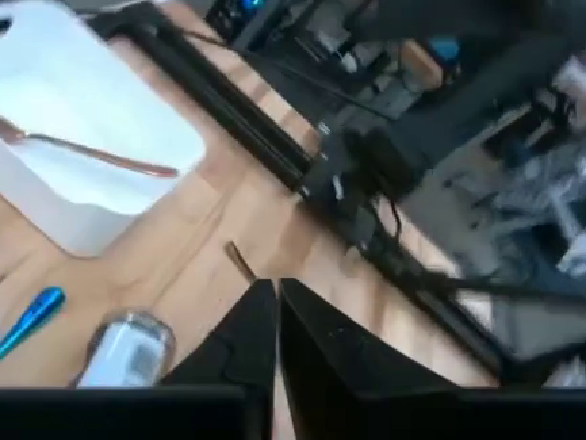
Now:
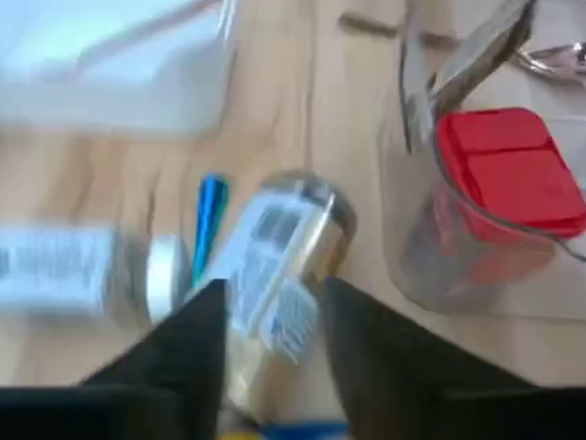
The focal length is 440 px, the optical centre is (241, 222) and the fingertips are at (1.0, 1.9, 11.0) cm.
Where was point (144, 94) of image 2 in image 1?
[56, 202]
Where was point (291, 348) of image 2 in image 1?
out of view
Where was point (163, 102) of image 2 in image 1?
[65, 216]
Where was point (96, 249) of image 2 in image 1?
out of view
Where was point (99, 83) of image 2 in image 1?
[28, 168]
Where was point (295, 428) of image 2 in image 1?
out of view
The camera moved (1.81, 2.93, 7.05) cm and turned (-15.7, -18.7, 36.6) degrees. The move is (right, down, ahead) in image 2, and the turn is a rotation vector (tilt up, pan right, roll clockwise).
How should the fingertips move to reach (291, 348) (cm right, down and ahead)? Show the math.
In image 1: out of view, so can't triangulate
Depth ≈ 18.8 cm
Right of the camera = (x − centre x) × depth / focal length = (291 − 241) × 18.8 / 440 = 2.1 cm
Down from the camera = (y − centre y) × depth / focal length = (348 − 222) × 18.8 / 440 = 5.4 cm
From the fingertips = (right, down, depth) − fingertips = (2.1, 5.4, 18.8) − (1.0, 1.9, 11.0) = (1.1, 3.5, 7.8) cm
Between the fingers? no
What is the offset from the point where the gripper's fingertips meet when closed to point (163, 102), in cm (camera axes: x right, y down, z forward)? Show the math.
In image 1: (65, 216)
Lens distortion: small
Corrected for the turn = (65, 216) rotated by (15.7, 18.7, -36.6) degrees = (200, 163)
Shift in y = 163 − 102 = 61 px
Pixels from centre = 163 − 222 = -59 px
Depth = (focal length × move down − pixels from centre × move ahead) / shift = (440 × 2.93 − (-59) × 7.05) / 61 = (1289.2 − (-415.95)) / 61 = 1705.15 / 61 = 28.0 cm
Right of the camera = (x − centre x) × depth / focal length = (163 − 241) × 28.0 / 440 = -5.0 cm
Down from the camera = (y − centre y) × depth / focal length = (102 − 222) × 28.0 / 440 = -7.6 cm
From the fingertips = (right, down, depth) − fingertips = (-5.0, -7.6, 28.0) − (1.0, 1.9, 11.0) = (-6.0, -9.5, 17.0) cm
Between the fingers? no
